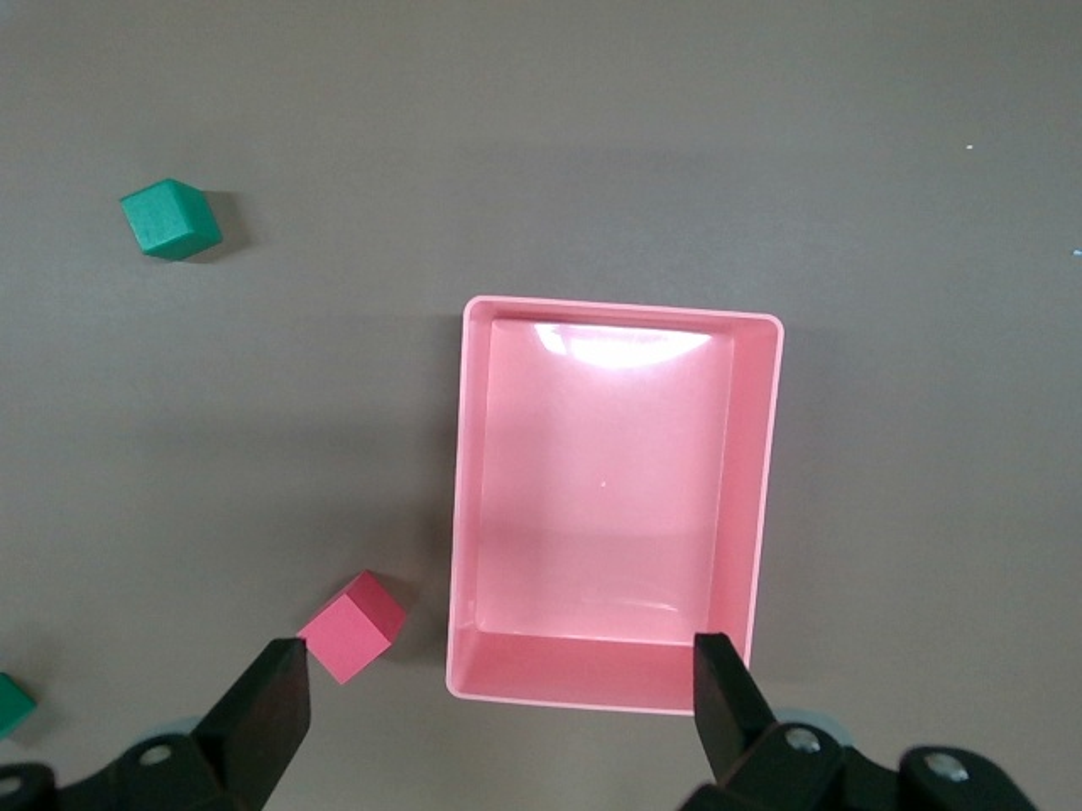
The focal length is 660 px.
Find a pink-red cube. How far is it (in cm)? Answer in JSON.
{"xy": [359, 624], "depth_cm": 56.2}
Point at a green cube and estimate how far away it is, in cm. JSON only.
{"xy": [171, 218], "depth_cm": 53.6}
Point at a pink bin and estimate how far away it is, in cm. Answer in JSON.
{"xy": [617, 421], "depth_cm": 59.6}
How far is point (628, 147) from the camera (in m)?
0.57
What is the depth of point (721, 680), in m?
0.13
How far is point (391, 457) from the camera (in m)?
0.61
